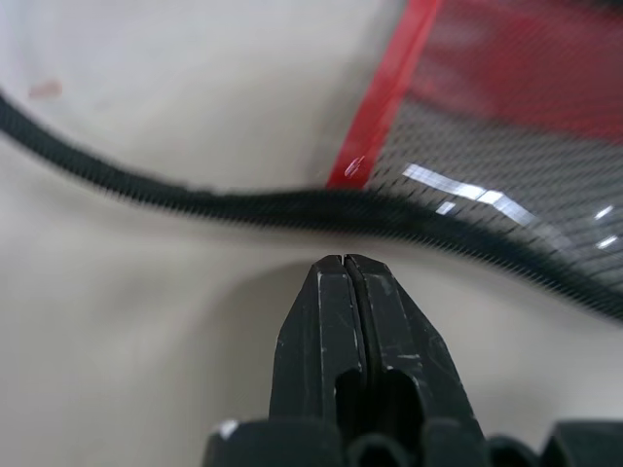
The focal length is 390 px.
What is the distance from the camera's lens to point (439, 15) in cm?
12.7

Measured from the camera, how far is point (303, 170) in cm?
11.3

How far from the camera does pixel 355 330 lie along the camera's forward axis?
0.066 metres

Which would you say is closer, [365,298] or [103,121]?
[365,298]

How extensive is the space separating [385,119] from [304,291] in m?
0.061

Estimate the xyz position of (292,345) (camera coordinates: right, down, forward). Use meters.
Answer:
(-0.003, 0.019, 0.065)

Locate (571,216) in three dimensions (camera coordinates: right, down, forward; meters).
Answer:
(0.069, -0.005, 0.100)

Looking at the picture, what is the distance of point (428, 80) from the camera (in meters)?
0.117

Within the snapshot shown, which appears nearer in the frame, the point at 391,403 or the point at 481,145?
the point at 391,403

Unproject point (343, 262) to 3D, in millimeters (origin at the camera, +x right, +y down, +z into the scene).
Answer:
(7, 6, 86)

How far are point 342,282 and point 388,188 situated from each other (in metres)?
0.036

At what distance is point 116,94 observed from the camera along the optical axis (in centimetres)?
11.6

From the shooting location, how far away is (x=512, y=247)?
3.78 inches

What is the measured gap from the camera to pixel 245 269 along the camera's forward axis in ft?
0.326

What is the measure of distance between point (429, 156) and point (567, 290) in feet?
0.163

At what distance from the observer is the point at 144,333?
0.310 feet

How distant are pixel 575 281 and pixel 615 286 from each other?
1.2cm

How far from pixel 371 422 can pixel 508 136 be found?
9.3 centimetres

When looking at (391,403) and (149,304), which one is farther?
(149,304)

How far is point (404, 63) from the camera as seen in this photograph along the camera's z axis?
119 mm

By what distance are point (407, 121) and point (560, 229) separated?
1.98 inches
